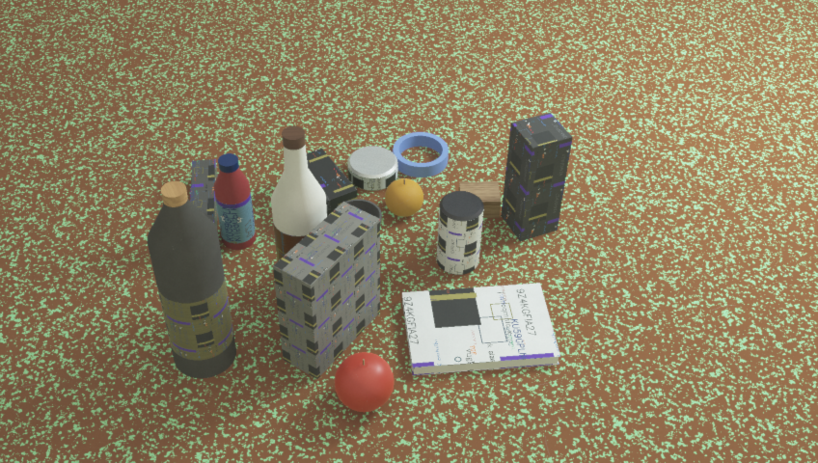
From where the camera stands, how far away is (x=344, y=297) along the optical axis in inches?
53.35

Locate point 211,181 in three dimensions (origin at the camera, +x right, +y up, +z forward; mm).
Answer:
(-322, 81, 1624)

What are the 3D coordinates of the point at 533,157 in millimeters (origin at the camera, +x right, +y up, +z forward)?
(185, 110, 1477)

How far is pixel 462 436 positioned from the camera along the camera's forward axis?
1.323m

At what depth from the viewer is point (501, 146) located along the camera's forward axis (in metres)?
1.772

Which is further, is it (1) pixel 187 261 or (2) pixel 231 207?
(2) pixel 231 207

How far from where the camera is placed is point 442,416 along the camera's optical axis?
4.415 ft

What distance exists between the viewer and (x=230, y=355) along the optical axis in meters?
1.390

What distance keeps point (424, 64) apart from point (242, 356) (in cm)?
78.7

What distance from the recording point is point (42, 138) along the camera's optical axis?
1765 millimetres

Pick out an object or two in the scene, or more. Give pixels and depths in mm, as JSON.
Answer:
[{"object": "bottle", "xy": [233, 204], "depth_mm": 1504}, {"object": "can", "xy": [372, 168], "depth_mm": 1667}]

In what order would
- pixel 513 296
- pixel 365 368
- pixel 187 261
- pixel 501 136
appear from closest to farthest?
pixel 187 261, pixel 365 368, pixel 513 296, pixel 501 136

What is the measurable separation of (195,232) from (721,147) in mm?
1004

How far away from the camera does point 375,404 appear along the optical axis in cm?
131.4

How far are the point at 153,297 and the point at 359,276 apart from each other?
34.1cm

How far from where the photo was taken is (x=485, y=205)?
1.616 m

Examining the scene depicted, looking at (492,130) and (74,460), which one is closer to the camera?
(74,460)

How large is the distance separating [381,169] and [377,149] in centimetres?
5.2
